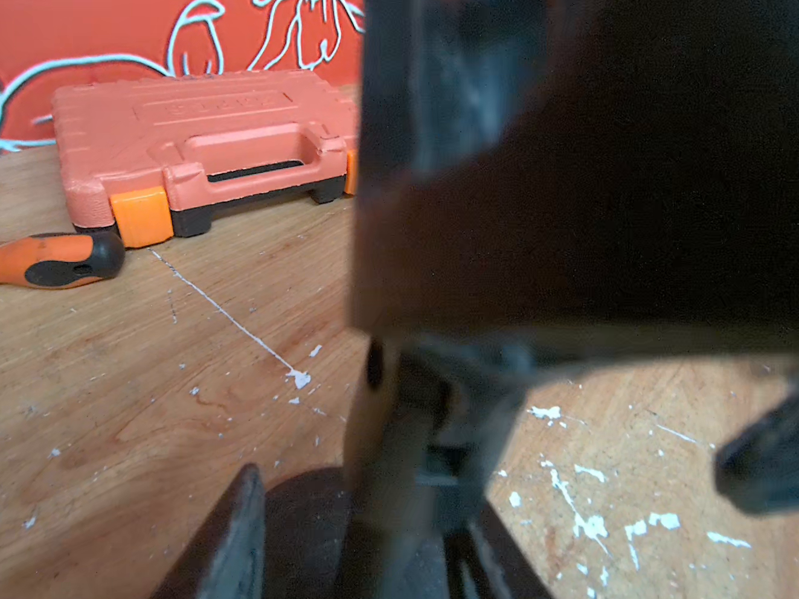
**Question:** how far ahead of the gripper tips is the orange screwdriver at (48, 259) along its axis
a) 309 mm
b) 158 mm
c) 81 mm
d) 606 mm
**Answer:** b)

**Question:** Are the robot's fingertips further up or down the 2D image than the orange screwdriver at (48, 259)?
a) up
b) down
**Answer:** b)

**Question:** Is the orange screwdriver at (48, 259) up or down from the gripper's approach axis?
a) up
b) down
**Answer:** b)

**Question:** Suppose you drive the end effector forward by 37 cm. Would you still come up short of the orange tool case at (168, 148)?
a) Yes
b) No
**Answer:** b)

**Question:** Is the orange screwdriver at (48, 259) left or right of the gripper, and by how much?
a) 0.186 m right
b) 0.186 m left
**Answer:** b)

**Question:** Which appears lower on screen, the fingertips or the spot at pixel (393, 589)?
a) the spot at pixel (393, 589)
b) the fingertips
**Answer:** a)

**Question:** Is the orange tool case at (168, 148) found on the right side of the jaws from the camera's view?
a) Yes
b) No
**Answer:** b)

